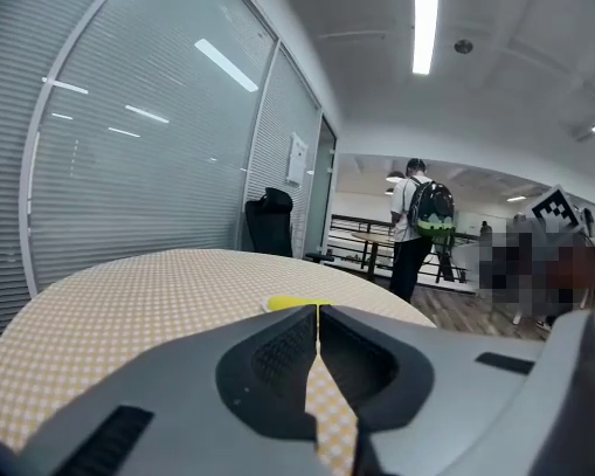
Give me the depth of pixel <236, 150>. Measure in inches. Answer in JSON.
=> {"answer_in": 38.8}
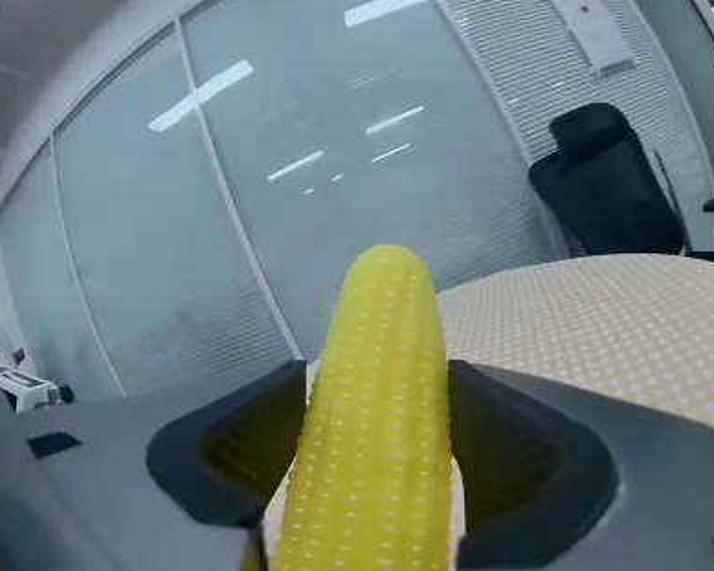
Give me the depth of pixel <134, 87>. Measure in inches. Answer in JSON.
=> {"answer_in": 36.7}
